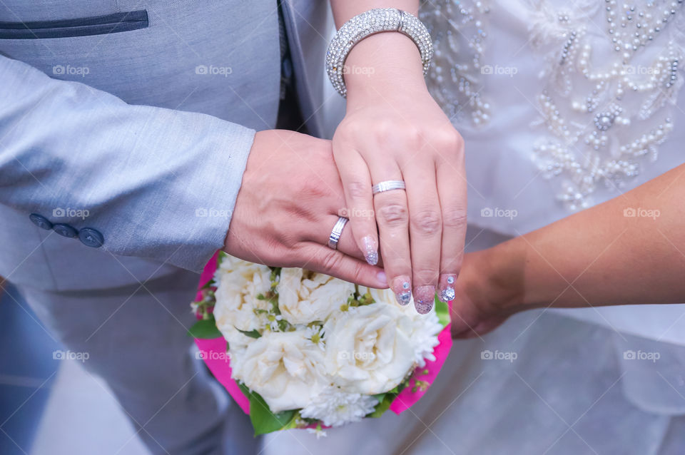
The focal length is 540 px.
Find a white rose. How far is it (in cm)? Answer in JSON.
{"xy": [282, 369], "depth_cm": 36.3}
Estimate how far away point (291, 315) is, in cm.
34.9
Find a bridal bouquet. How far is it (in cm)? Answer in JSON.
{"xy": [314, 344], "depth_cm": 35.3}
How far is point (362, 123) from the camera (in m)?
0.362
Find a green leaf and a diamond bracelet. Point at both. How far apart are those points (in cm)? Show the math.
Green leaf: at (267, 416), depth ≈ 37.1 cm
Diamond bracelet: at (372, 28), depth ≈ 40.3 cm
Offset across the image ≈ 28.7 cm
Depth offset = 40.3 - 37.1 = 3.2 cm
Distance = sqrt(offset across the image^2 + depth offset^2) = sqrt(28.7^2 + 3.2^2) = 28.9 cm
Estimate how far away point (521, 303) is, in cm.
45.0
